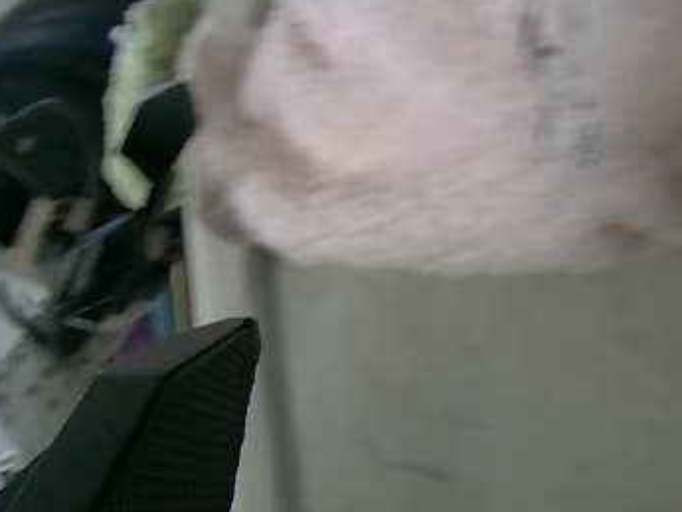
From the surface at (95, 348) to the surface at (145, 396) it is 35 centimeters.
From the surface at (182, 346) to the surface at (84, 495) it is 3 centimeters.
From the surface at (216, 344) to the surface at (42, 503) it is 3 centimeters.
